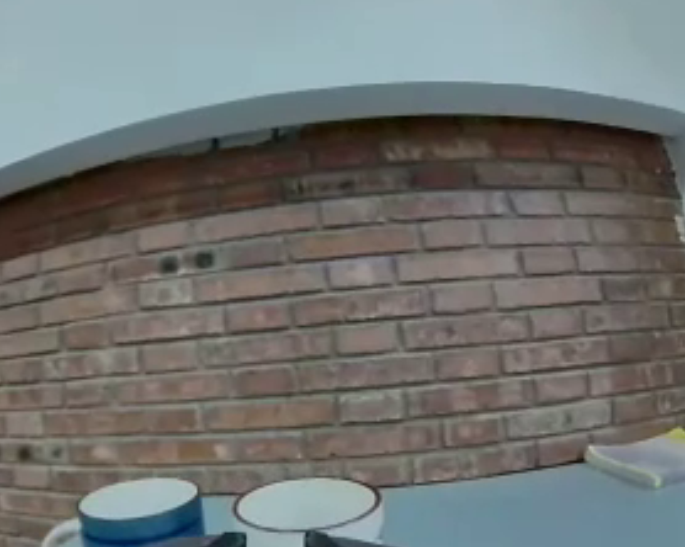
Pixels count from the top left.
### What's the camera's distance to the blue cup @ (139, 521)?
I'd estimate 14.1 cm.

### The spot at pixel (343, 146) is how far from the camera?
72.1 cm.

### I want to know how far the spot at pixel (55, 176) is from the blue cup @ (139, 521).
Roughly 76.8 cm.

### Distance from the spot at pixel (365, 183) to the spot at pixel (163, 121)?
They're about 36.9 cm apart.

